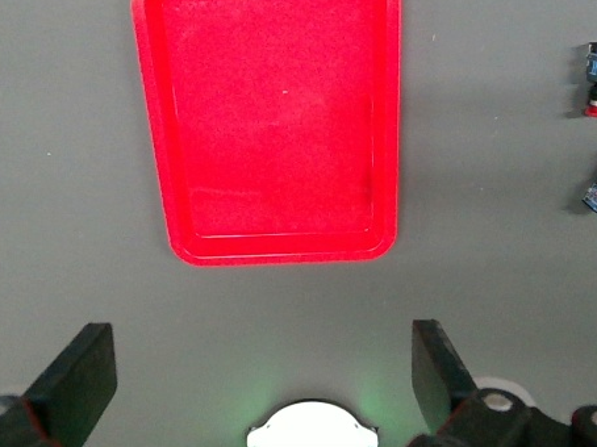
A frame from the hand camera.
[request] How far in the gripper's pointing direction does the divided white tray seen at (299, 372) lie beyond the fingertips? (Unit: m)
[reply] Can't see any divided white tray
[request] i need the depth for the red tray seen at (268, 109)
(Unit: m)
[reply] 0.56 m
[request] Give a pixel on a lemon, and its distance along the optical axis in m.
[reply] Lemon not visible
